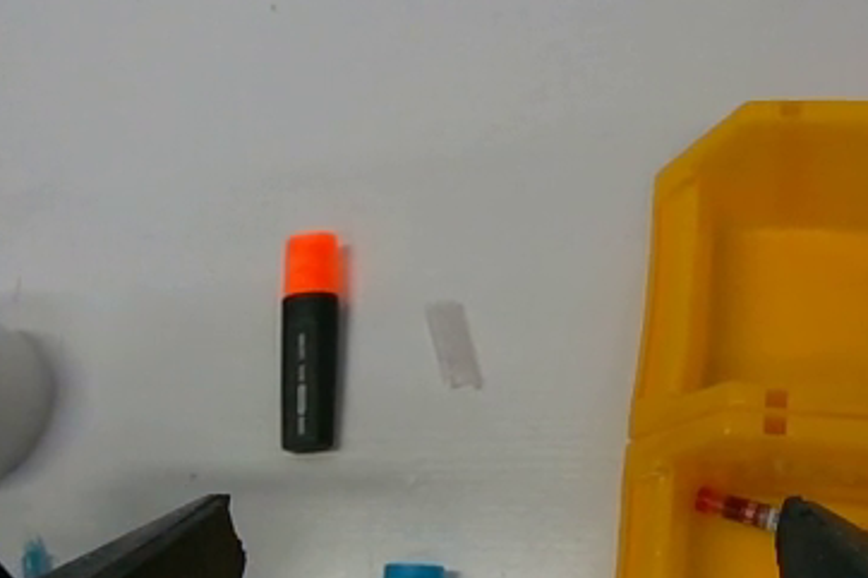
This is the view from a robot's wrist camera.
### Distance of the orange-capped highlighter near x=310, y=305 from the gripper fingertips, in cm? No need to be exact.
31 cm.

